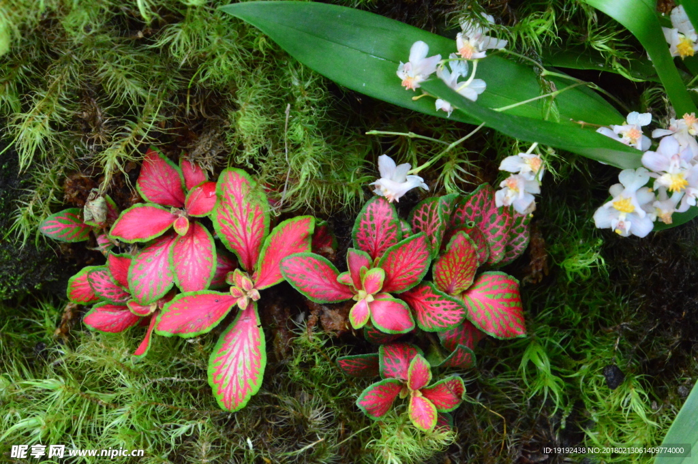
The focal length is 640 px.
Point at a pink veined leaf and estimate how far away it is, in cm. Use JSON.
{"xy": [238, 361], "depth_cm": 20.2}
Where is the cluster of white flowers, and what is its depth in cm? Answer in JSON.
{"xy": [456, 62], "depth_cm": 19.5}
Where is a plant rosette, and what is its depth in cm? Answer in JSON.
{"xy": [243, 284], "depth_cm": 20.5}
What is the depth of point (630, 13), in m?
0.18
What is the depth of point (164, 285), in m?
0.21
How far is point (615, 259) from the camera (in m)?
0.22
